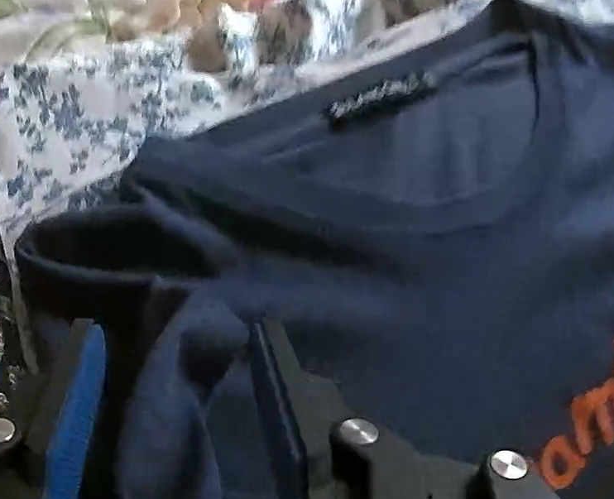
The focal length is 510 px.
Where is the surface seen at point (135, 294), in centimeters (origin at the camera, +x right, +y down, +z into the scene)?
(-5.6, 1.5, 16.3)

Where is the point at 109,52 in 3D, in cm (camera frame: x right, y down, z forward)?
(-21.8, -22.7, 52.8)

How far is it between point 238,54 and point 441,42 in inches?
13.22

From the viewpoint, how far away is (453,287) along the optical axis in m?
0.182

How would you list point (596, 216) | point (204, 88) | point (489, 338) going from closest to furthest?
point (489, 338) → point (596, 216) → point (204, 88)

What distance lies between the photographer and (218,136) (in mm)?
199

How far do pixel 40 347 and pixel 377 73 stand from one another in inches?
7.08

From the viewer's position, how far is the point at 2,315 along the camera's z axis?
110 millimetres

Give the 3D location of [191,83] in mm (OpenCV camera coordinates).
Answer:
(-105, -156, 460)

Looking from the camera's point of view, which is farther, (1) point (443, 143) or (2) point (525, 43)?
(2) point (525, 43)

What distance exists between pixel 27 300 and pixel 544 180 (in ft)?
0.701

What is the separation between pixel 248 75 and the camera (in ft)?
1.591

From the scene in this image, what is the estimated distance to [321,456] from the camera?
0.253 feet

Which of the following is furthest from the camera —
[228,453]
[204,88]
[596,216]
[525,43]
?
[204,88]

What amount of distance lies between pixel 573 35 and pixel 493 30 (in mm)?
56

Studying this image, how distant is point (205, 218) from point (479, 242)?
0.104 metres

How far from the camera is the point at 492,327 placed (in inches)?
6.95

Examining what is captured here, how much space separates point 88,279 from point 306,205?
0.082 meters

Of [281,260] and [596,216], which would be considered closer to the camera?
[281,260]

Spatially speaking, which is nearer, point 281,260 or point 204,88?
point 281,260

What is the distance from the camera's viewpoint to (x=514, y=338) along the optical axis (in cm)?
17.6

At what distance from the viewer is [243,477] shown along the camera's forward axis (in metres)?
0.148

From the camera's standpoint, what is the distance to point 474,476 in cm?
8.0
